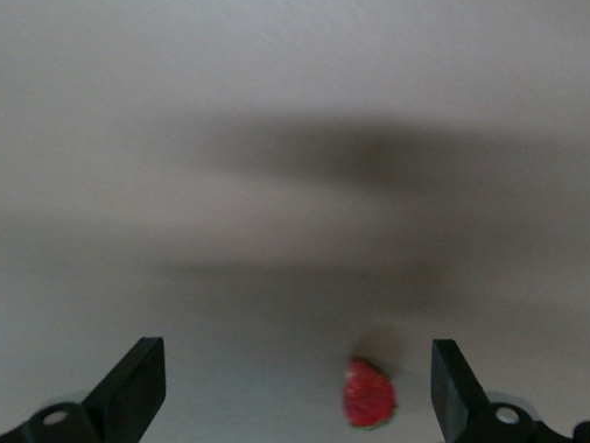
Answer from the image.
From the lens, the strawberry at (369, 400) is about 24.9 centimeters away.
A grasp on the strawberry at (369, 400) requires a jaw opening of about 2.8 centimeters.
